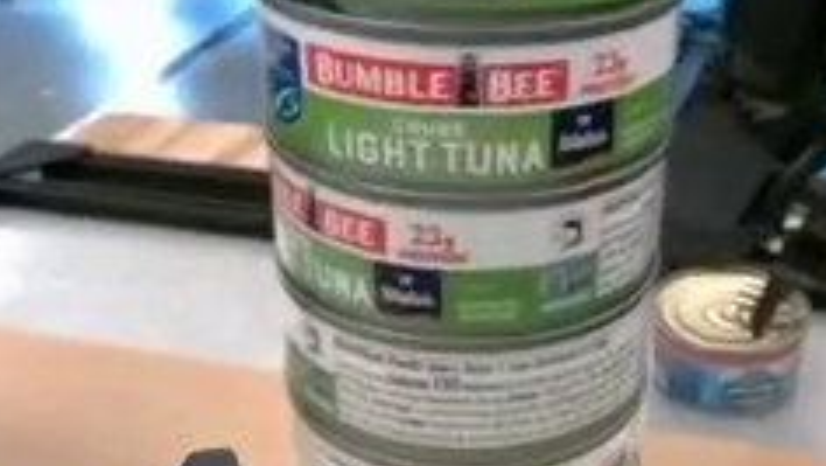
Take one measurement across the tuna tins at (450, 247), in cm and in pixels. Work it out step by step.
Physical span ≈ 7.6 cm
Opposite edges: (277, 246), (651, 249)
Span in pixels = √((651 − 277)² + (249 − 246)²) = 374 px
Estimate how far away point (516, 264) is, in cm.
21.4
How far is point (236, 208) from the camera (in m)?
0.818
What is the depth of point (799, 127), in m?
0.473
